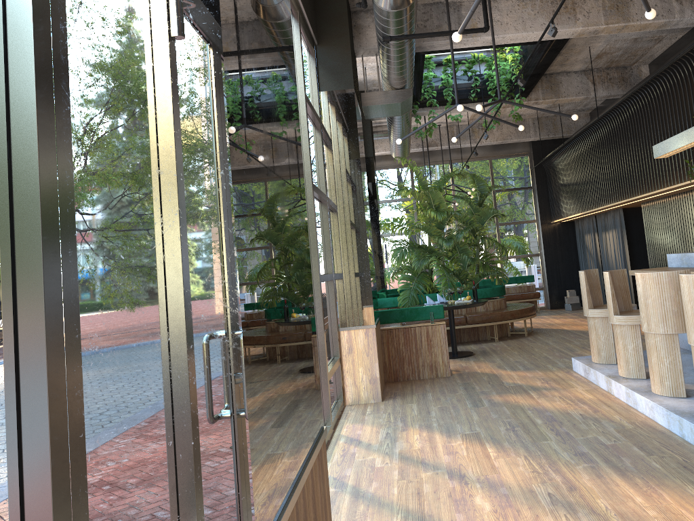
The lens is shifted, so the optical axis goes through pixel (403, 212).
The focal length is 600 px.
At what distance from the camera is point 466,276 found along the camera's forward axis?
1065 cm

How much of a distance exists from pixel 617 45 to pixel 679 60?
2.34m

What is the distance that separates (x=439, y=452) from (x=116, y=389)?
3441 mm

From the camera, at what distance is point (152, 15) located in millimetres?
1352

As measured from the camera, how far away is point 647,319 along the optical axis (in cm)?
481

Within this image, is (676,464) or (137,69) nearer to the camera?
(137,69)

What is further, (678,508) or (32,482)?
(678,508)

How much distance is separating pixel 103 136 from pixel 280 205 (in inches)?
23.9

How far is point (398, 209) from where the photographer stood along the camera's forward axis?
14.6m

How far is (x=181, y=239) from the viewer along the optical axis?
4.29 feet

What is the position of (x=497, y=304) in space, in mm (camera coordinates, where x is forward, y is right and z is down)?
(10199, 1574, 1568)

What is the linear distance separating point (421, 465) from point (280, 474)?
2.81m

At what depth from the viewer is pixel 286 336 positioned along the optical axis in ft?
5.72

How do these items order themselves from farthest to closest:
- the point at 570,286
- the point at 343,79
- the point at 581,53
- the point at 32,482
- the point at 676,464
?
the point at 570,286, the point at 581,53, the point at 343,79, the point at 676,464, the point at 32,482

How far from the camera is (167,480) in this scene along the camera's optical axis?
1.26 meters

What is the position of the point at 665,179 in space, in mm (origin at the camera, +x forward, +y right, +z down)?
(8094, 3517, -442)

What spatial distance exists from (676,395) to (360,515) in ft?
8.83

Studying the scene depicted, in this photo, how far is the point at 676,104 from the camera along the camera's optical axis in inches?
302

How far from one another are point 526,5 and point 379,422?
199 inches

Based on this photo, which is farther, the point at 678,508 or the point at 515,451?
the point at 515,451

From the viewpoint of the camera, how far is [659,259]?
31.9 feet

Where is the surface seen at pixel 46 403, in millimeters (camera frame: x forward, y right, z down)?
(1212, -721, 386)

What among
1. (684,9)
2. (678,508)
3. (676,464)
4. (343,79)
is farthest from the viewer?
(684,9)
